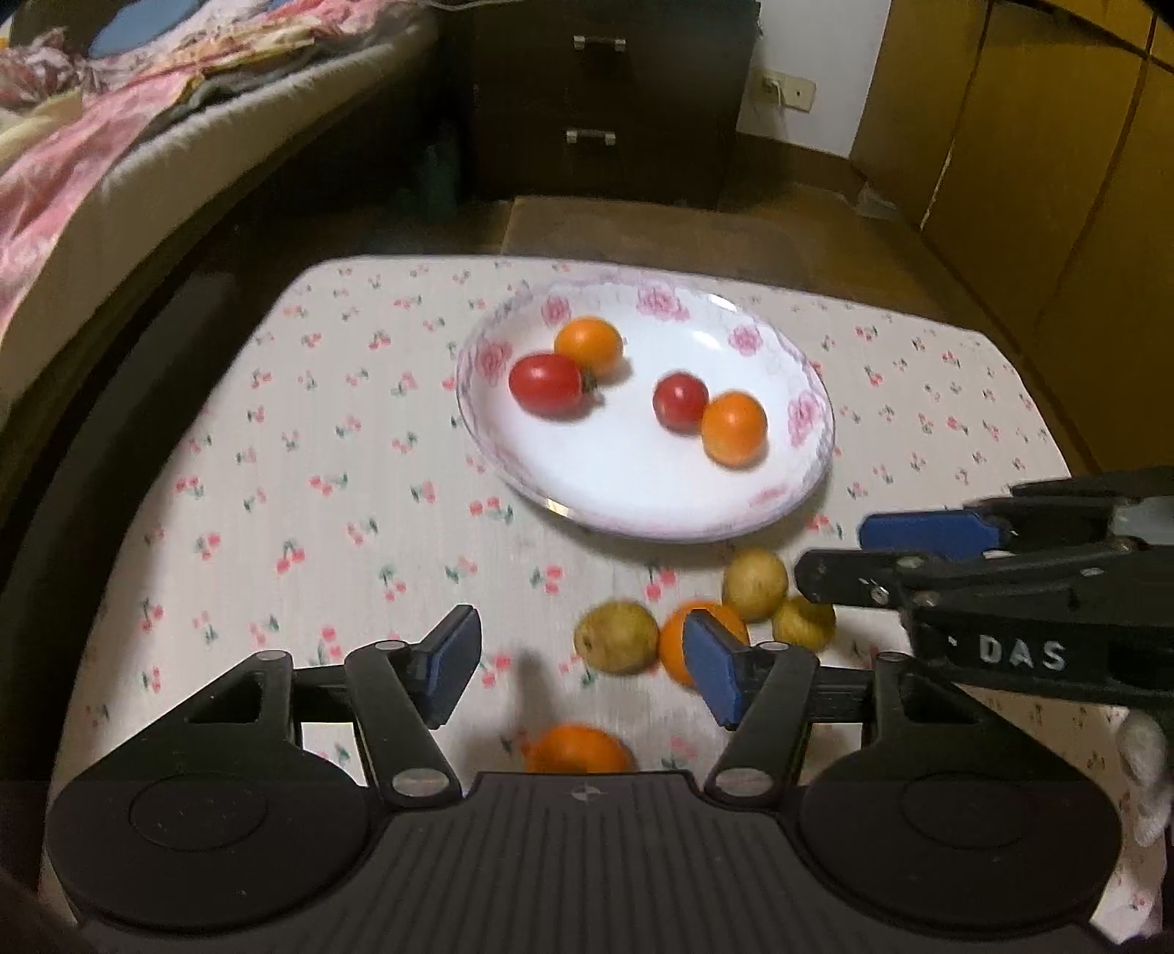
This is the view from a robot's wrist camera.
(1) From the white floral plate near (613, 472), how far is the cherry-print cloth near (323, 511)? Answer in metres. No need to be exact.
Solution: 0.14 metres or so.
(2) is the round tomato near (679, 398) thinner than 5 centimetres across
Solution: yes
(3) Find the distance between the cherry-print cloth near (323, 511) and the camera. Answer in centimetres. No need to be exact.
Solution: It's 23 centimetres away.
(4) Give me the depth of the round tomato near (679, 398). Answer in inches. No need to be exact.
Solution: Close to 10 inches.
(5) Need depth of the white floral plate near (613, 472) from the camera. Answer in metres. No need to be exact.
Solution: 0.26 metres or so.
